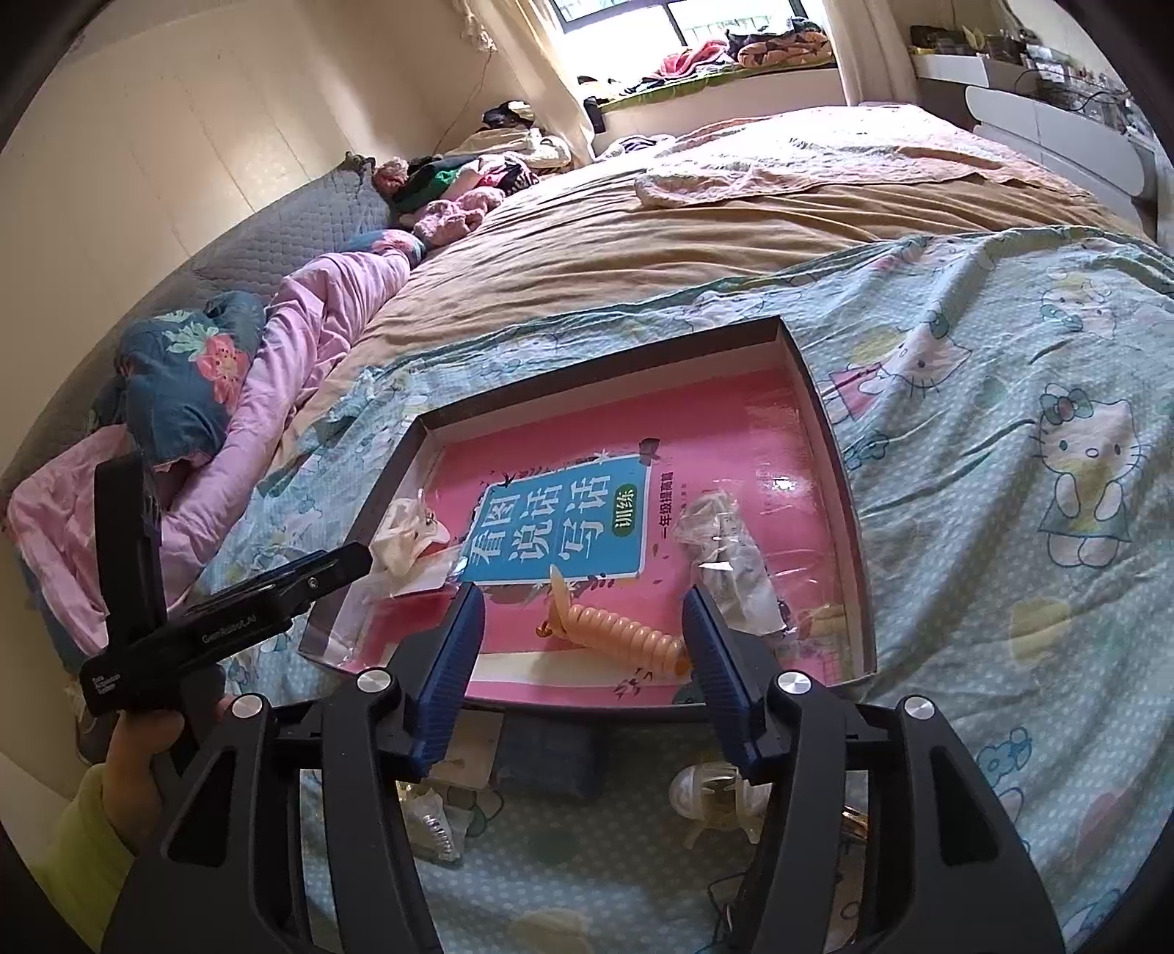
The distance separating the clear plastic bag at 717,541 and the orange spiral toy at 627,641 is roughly 5.6 centimetres.
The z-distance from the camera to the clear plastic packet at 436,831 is 14.7 centimetres.
